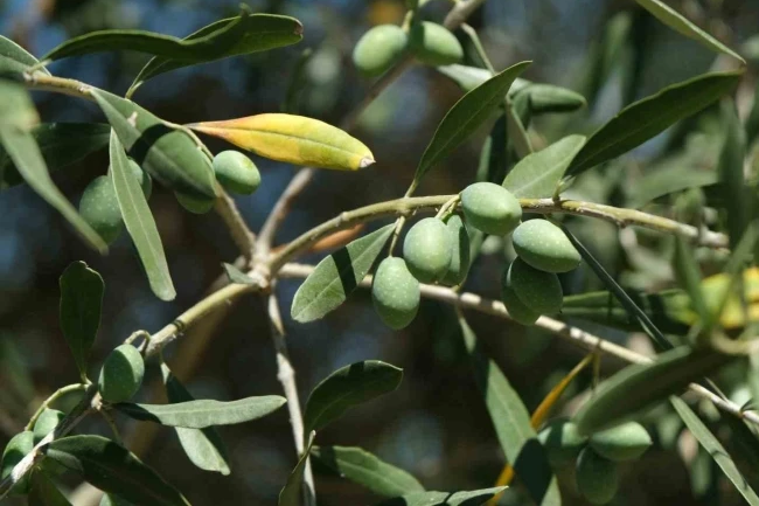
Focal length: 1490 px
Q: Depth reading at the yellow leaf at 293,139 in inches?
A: Roughly 16.4 inches from the viewpoint.
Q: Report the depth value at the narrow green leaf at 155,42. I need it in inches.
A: That's 16.2 inches.
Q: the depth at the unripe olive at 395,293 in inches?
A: Close to 15.7 inches.
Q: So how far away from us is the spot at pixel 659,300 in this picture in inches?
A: The depth is 19.2 inches.
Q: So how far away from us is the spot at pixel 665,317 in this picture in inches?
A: Roughly 19.1 inches.
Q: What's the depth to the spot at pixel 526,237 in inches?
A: It's roughly 15.4 inches from the lens.
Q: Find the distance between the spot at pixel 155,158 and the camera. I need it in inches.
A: It's about 15.6 inches away.
